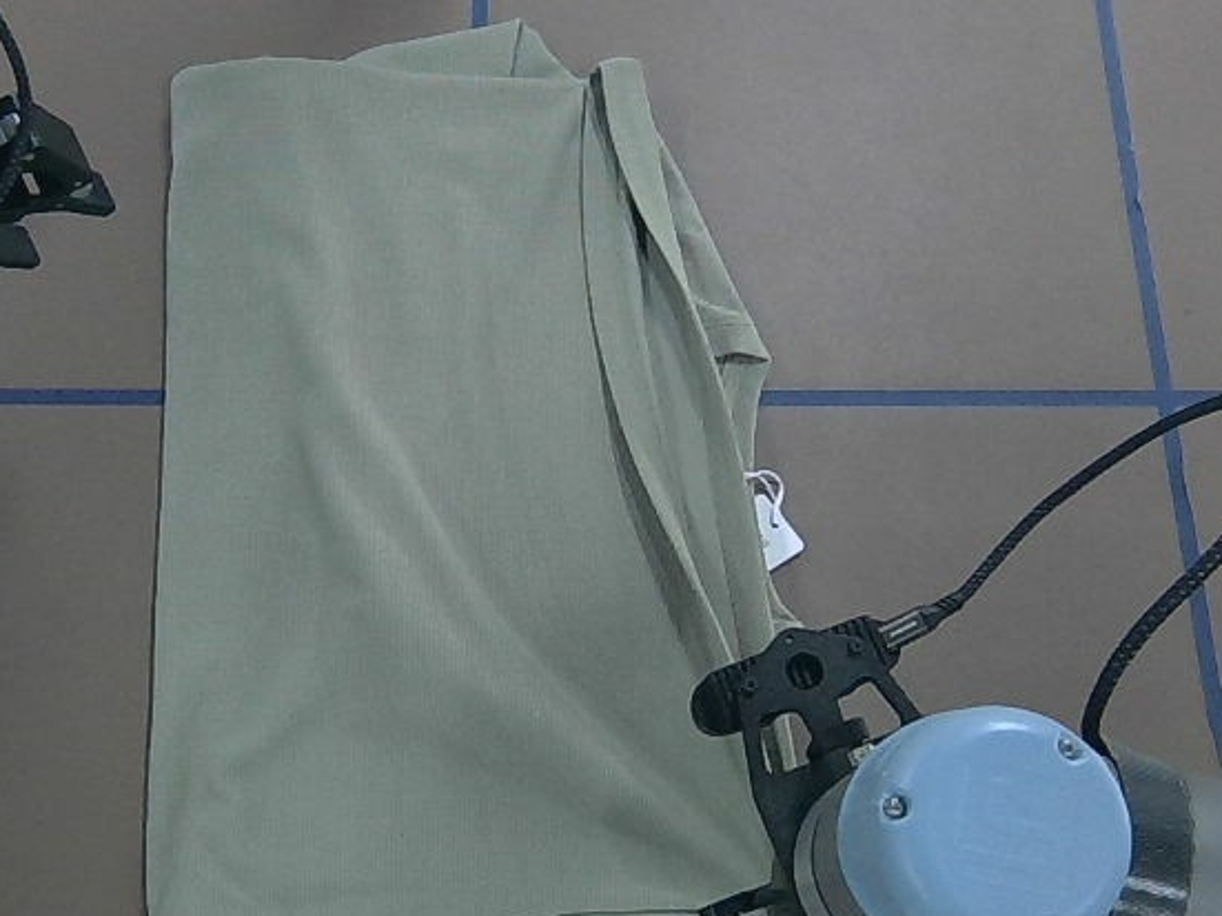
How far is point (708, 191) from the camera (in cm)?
95.0
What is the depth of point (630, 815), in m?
0.791
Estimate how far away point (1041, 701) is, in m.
0.838
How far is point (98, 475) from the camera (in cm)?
88.2
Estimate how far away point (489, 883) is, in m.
0.785
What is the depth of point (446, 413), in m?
0.881
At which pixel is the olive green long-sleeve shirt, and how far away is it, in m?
(462, 380), 0.889 m
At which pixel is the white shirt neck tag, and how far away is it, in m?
(781, 542), 0.862 m
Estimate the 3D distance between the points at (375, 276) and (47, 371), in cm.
19.8
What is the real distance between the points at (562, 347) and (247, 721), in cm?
28.3
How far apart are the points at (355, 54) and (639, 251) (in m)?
0.213
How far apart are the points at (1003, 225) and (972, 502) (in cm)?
18.5
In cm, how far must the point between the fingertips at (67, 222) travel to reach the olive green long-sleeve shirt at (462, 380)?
23.4
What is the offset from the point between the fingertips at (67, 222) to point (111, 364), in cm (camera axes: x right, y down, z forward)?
-1.1, 5.3, 12.8
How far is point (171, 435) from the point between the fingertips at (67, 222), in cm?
14.5
